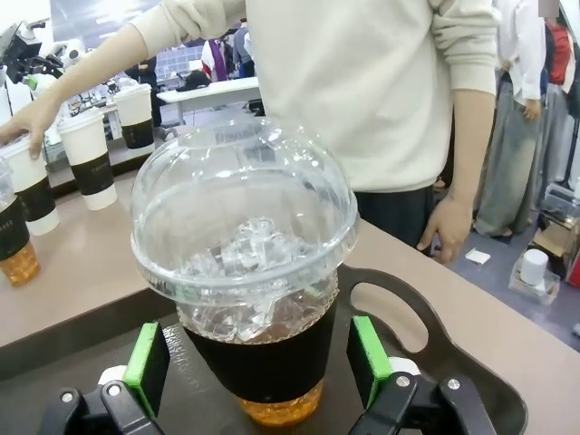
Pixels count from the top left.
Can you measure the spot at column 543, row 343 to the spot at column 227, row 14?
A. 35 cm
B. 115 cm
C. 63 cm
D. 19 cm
C.
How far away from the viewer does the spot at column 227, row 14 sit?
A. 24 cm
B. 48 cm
B.
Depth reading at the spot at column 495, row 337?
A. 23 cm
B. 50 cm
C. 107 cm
A.
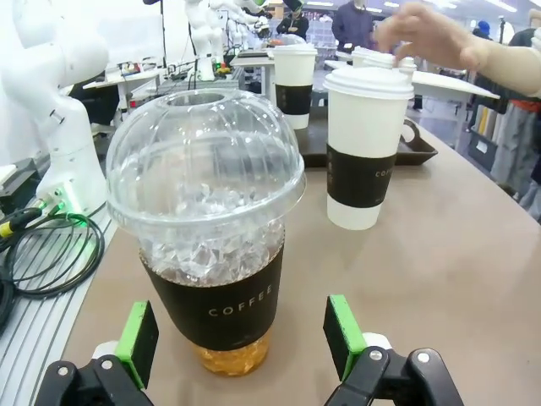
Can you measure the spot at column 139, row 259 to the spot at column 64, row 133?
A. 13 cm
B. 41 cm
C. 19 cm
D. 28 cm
B.
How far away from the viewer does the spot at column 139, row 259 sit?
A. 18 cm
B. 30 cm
B.
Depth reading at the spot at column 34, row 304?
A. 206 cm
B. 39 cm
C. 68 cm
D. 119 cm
B.
